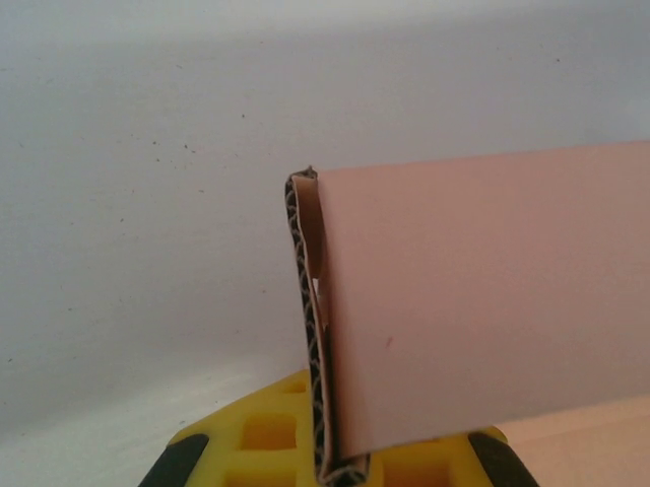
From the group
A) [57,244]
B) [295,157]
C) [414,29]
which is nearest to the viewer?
[57,244]

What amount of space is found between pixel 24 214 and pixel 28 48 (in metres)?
0.054

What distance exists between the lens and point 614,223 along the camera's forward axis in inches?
2.51

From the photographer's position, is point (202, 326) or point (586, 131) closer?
point (202, 326)

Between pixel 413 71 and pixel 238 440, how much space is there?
174mm

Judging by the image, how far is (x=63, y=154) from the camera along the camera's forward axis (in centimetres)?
12.5

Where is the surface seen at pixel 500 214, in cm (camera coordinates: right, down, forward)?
(2.8, -0.5, 6.3)

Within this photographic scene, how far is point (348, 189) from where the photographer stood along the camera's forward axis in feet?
0.207

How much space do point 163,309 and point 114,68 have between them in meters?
0.084

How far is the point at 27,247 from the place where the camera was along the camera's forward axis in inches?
4.65

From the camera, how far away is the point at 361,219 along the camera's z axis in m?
0.061

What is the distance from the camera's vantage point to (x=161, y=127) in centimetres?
13.8

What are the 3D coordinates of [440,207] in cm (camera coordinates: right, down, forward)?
(1.9, -0.6, 6.2)

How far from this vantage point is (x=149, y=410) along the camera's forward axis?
0.124 metres

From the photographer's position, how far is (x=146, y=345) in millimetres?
126

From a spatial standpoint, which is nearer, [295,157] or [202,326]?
[202,326]

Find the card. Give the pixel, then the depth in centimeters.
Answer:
(488, 304), 5.9 centimeters

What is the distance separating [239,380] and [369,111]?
120mm
